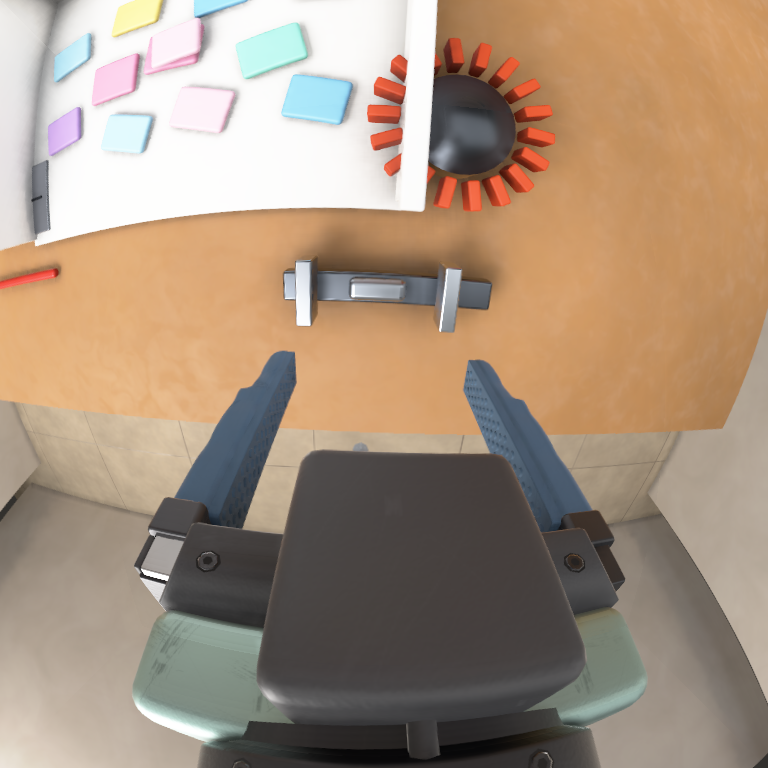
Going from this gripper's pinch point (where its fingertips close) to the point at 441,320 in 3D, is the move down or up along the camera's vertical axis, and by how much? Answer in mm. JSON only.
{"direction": "up", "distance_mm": 47}

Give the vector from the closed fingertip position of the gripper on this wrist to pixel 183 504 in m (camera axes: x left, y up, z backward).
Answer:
(0.046, -0.034, 0.097)

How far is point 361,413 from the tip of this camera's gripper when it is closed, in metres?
0.24

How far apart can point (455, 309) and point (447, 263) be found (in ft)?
0.14

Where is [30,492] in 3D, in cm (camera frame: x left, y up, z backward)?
(243.8, -74.8, -152.2)

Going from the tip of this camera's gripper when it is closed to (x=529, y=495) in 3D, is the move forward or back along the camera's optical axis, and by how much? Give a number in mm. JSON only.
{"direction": "back", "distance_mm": 76}

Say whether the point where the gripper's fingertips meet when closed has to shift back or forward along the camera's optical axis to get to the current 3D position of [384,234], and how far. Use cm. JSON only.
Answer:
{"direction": "forward", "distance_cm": 14.4}

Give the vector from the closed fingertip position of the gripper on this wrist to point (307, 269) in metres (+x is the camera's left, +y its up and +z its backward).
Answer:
(0.059, 0.084, -0.100)

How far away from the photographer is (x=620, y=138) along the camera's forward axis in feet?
0.84

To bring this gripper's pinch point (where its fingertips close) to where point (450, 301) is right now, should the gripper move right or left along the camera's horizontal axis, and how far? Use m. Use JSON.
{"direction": "right", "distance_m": 0.055}

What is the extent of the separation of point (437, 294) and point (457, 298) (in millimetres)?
28

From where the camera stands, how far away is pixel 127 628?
1036 mm

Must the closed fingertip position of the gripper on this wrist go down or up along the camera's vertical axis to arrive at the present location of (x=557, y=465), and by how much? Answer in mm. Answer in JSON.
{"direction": "down", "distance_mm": 31}

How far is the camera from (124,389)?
0.38 metres

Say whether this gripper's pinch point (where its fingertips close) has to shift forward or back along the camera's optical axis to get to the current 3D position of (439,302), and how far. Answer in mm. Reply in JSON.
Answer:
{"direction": "forward", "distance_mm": 127}

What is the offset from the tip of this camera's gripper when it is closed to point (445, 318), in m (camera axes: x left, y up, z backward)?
(-0.052, 0.048, -0.122)

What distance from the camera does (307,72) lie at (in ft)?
0.75

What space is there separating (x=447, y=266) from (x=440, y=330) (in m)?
0.05

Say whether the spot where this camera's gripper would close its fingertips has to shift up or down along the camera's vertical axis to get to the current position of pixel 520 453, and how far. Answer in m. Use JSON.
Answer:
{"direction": "down", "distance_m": 0.028}

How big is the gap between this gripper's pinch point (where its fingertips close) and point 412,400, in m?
0.23
